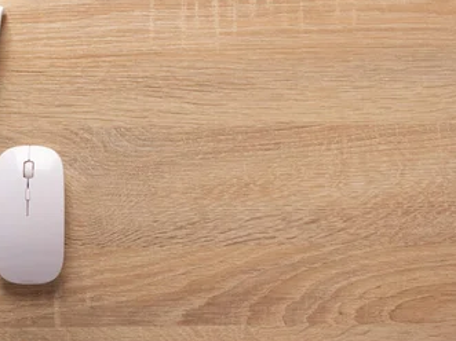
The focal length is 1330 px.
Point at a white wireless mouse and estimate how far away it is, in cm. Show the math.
Location: (28, 215)
Edges: (28, 283), (29, 146)
Apparent size = sqrt((29 - 28)^2 + (283 - 146)^2) = 137 px
Real size ≈ 10.7 cm
Distance from the camera = focal length * real size / apparent size = 1330 * 10.7 / 137 = 103.9 cm
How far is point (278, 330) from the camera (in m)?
1.083
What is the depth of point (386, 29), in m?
1.079
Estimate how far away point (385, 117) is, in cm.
108.1
